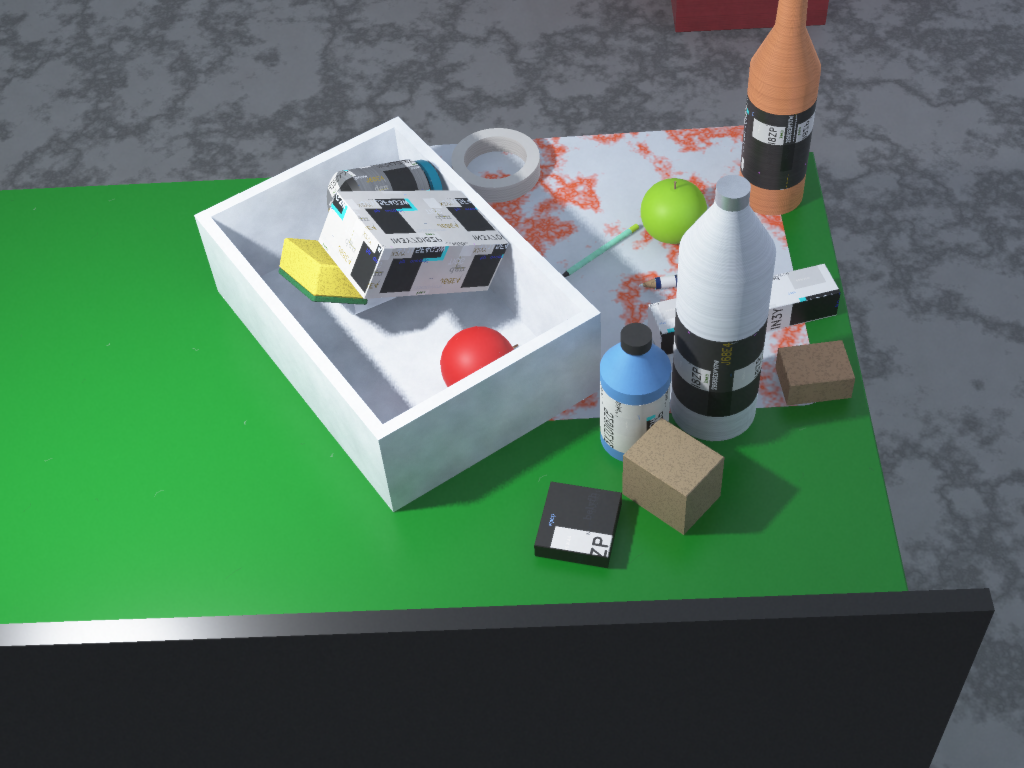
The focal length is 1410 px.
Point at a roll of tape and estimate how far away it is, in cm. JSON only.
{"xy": [504, 144], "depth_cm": 172.8}
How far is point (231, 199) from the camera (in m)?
1.533
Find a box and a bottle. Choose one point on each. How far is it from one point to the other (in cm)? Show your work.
Box: at (578, 524), depth ≈ 136.3 cm
Bottle: at (632, 389), depth ≈ 134.3 cm
Gap across the image ≈ 14.0 cm
Depth gap = 136.3 - 134.3 = 2.0 cm
Total distance = √(gap across the image² + depth gap²) = √(14.0² + 2.0²) = 14.1 cm
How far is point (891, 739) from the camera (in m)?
1.266
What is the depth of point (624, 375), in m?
1.342
